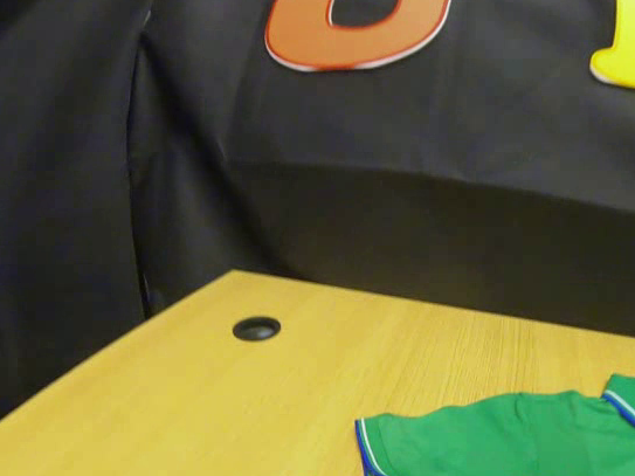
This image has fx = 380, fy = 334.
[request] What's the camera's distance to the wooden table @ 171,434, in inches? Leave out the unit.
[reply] 9.6
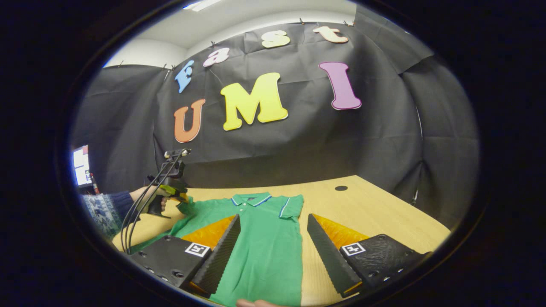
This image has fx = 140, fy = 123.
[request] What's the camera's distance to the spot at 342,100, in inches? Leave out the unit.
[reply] 20.6
